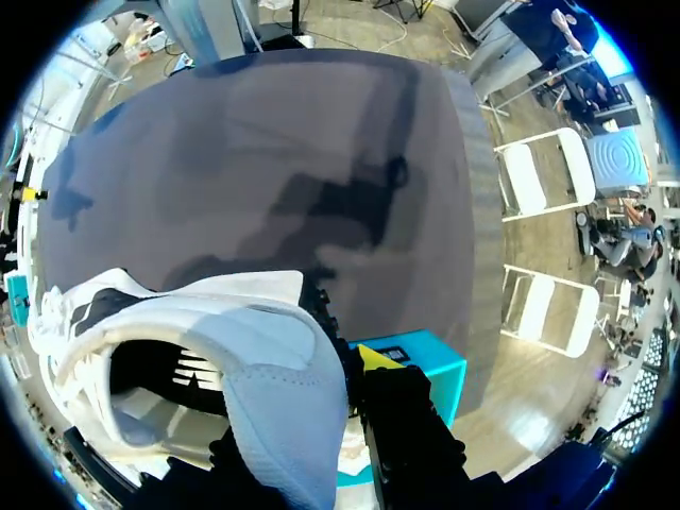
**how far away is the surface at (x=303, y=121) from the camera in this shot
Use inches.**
Roughly 14.0 inches.

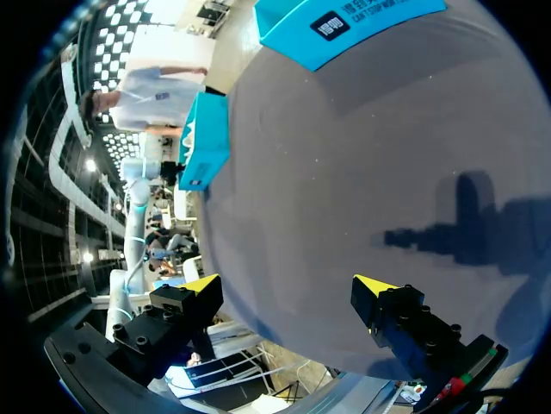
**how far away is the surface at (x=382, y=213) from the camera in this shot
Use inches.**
Roughly 9.3 inches.

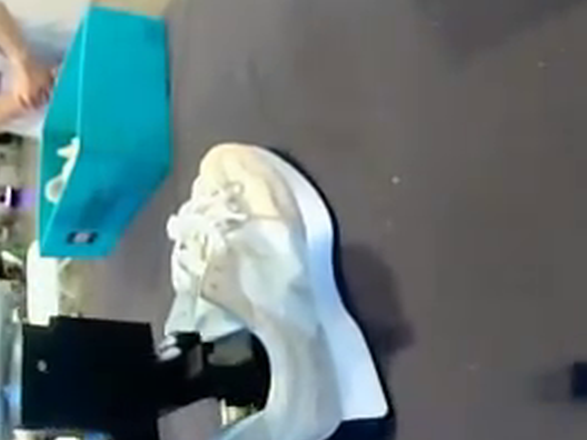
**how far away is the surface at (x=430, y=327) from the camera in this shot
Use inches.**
Roughly 11.5 inches.

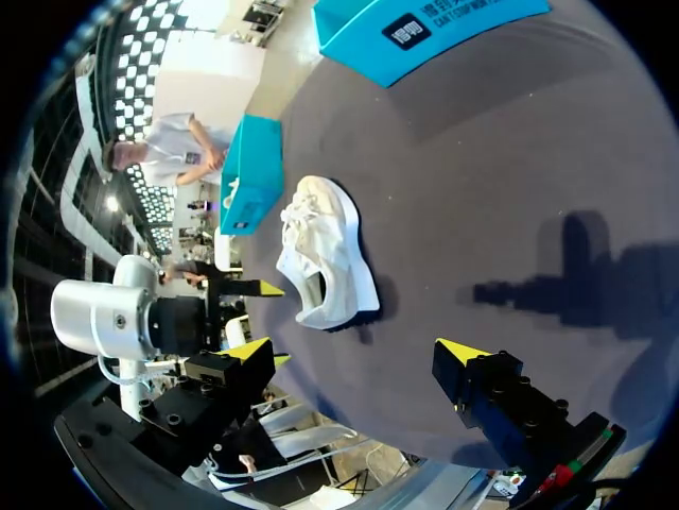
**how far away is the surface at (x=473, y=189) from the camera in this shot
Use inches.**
Roughly 8.9 inches.

